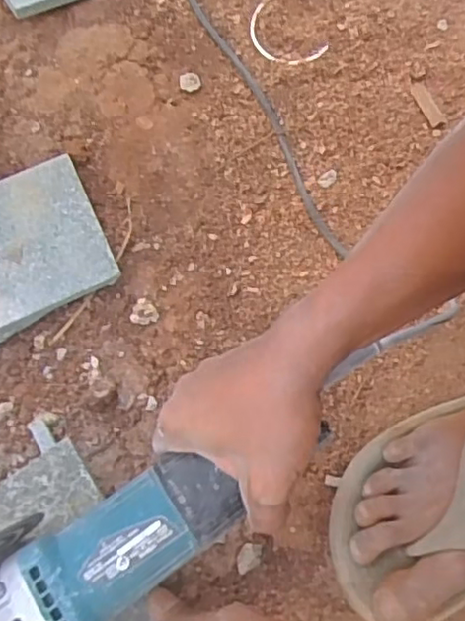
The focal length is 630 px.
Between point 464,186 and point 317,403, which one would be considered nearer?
point 464,186

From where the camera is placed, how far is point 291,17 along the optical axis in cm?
61.7

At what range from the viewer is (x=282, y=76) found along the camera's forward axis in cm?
59.6

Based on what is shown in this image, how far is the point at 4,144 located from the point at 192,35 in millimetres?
211

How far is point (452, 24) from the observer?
0.607 meters

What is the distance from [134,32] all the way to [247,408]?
429 mm

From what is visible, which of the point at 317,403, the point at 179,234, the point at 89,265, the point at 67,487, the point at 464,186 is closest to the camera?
the point at 464,186

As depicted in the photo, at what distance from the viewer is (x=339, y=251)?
1.816 ft

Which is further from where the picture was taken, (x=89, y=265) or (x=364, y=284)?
(x=89, y=265)

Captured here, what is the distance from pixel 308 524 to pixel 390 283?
0.240 m

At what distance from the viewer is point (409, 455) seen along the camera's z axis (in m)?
0.462

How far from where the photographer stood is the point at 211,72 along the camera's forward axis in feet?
1.972

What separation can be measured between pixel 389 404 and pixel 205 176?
0.266m

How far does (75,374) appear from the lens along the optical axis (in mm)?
540

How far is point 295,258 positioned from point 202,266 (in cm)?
8.4

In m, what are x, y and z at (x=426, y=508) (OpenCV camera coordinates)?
(0.133, 0.134, 0.443)

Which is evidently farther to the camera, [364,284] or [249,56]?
[249,56]

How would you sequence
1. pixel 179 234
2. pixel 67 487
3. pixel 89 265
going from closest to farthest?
pixel 67 487, pixel 89 265, pixel 179 234

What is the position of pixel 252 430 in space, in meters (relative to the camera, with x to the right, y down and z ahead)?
(0.011, 0.065, 0.357)

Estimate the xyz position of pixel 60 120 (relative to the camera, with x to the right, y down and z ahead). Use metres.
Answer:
(-0.163, -0.181, 0.592)

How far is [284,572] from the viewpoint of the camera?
1.598 feet

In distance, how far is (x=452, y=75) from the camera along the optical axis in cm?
59.5

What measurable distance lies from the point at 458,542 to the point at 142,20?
0.535m
